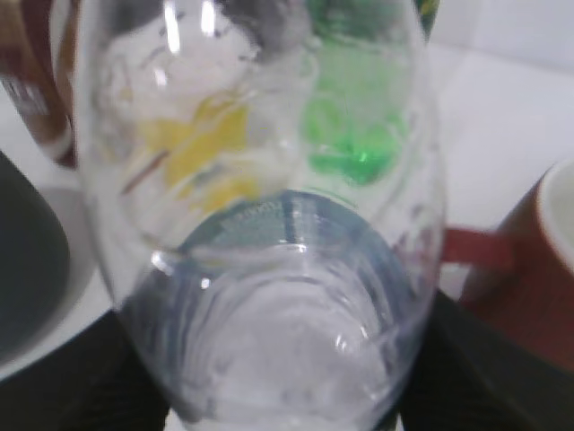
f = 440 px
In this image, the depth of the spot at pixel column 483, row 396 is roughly 2.6 in.
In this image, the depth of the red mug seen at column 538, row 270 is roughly 5.3 in.
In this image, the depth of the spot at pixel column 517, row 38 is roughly 13.9 in.
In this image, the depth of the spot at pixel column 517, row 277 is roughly 5.7 in.
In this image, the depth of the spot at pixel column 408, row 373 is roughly 4.0 in.
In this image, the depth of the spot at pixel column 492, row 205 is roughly 10.8 in.
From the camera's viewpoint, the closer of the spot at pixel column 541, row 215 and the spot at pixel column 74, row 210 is the spot at pixel column 541, row 215.
